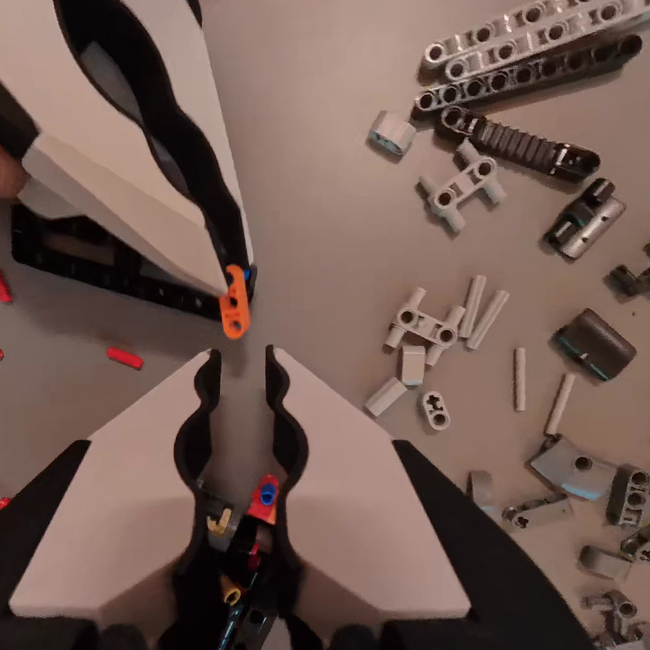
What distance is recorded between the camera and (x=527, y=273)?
0.631 ft

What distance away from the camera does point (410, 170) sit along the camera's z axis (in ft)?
0.628

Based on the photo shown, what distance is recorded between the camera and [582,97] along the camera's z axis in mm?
194

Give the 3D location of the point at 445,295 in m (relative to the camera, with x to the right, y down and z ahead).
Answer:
(0.043, -0.009, 0.191)

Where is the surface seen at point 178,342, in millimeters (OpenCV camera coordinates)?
(-64, 8, 185)

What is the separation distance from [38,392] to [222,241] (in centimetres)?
11.5

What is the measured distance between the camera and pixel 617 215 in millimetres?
190

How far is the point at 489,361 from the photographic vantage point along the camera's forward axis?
0.625ft

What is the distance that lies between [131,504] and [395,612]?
0.148 feet

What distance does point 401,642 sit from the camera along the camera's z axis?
0.188ft

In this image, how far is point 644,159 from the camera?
0.639 ft

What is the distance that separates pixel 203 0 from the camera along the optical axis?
0.189 m

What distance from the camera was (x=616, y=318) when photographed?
0.193 meters

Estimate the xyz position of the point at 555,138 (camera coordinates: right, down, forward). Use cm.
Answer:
(7.8, -6.3, 19.4)
